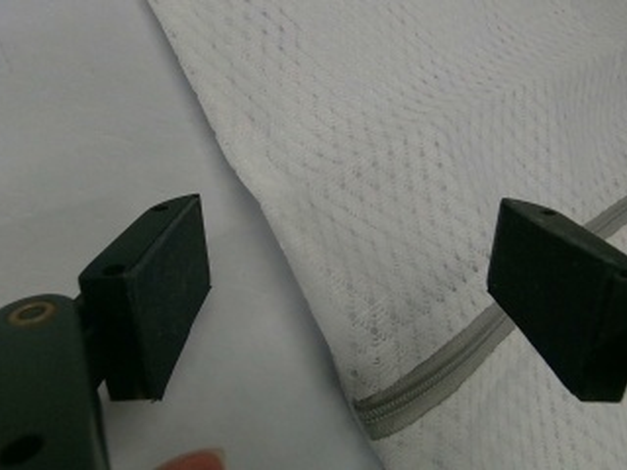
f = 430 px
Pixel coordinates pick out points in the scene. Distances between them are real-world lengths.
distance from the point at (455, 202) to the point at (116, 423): 0.126 m
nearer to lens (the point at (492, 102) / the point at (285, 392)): the point at (285, 392)
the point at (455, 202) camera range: 0.155 m
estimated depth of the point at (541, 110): 0.185 m
